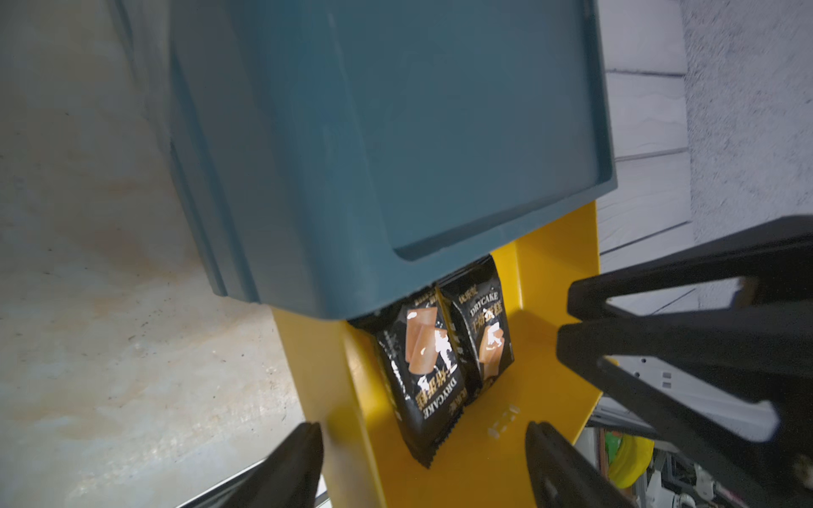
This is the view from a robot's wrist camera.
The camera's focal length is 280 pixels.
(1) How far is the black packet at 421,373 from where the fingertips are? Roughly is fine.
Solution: ~46 millimeters
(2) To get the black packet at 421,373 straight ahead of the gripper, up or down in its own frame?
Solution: down
